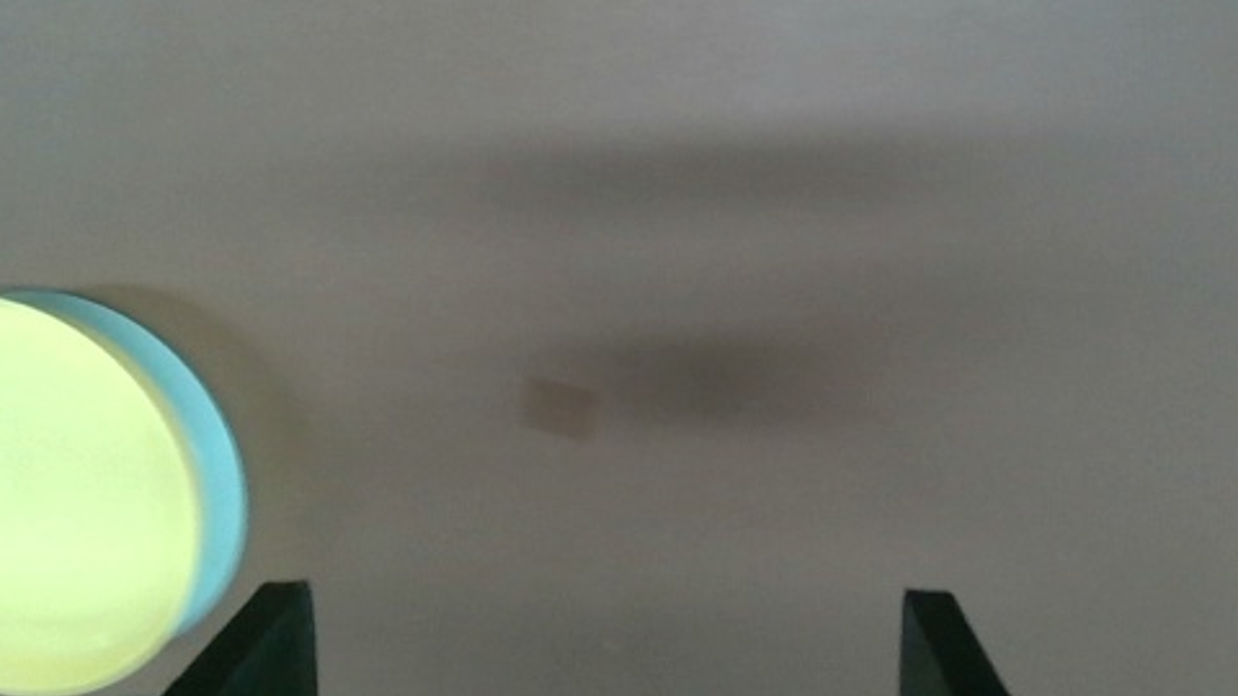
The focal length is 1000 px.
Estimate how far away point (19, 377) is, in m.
0.434
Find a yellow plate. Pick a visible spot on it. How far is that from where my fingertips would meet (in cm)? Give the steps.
Where the fingertips would meet: at (616, 609), depth ≈ 16.4 cm
Yellow plate: at (24, 488), depth ≈ 44.5 cm
Forward = object depth - fingertip depth = 44.5 - 16.4 = 28.1 cm
Right of the fingertips ≈ -28.5 cm
Down from the fingertips ≈ 4.9 cm
Total distance = √(forward² + right² + down²) = √(28.1² + (-28.5)² + 4.9²) = 40.3 cm
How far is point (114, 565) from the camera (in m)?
0.445
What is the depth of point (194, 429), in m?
0.430
